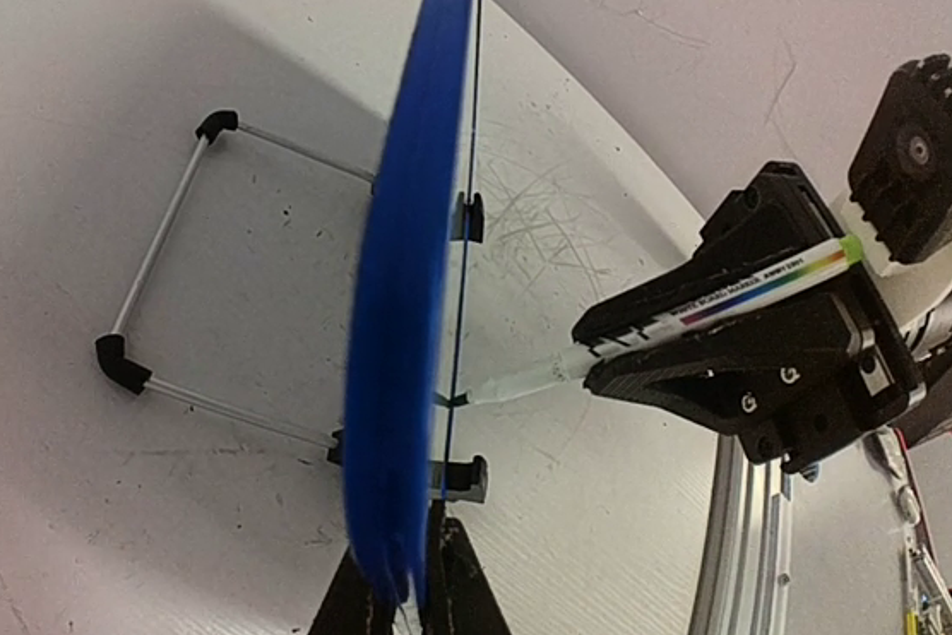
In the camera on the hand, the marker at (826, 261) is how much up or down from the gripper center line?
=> 0.021 meters up.
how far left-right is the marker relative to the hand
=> 0.120 meters right.
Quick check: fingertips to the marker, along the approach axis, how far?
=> 0.064 meters.
